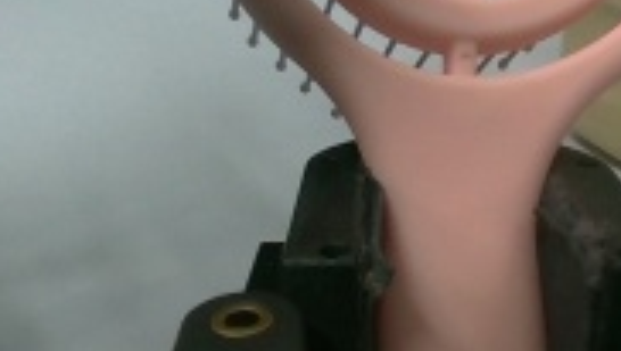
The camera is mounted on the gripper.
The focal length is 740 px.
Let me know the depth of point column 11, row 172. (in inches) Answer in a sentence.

From where the picture was taken, point column 11, row 172 is about 13.1 in away.

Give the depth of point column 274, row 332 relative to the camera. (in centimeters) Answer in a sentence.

The distance from the camera to point column 274, row 332 is 6.9 cm.

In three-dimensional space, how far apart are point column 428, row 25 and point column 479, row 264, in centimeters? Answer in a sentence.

In the real scene, point column 428, row 25 and point column 479, row 264 are separated by 2.9 cm, point to point.

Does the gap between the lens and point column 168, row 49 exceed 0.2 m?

Yep.

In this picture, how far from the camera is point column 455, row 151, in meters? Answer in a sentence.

The z-distance from the camera to point column 455, row 151 is 0.088 m.

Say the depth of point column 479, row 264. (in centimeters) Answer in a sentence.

In this image, the depth of point column 479, row 264 is roughly 8.5 cm.

